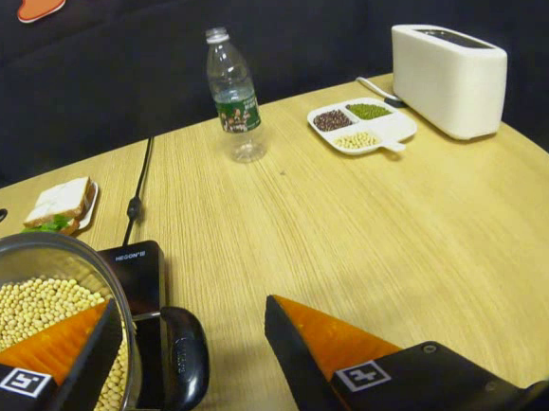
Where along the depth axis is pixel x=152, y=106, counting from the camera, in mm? 598 millimeters.
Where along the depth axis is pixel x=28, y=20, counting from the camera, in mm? 336 millimeters.
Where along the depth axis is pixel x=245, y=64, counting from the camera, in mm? 379 millimeters.
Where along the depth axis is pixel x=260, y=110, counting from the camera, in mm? 601 millimeters.
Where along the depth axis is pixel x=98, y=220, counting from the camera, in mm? 398 millimeters.
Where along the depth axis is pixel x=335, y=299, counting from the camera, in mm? 279 millimeters.
